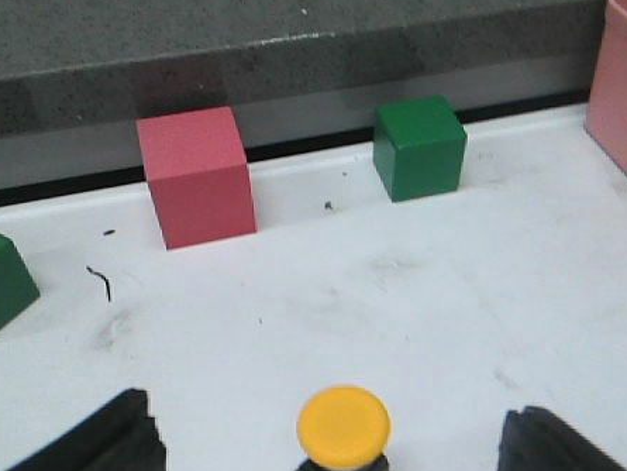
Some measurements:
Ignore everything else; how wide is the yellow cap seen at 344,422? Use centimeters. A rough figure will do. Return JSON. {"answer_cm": 4}
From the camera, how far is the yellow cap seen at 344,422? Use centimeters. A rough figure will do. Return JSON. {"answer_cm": 28}
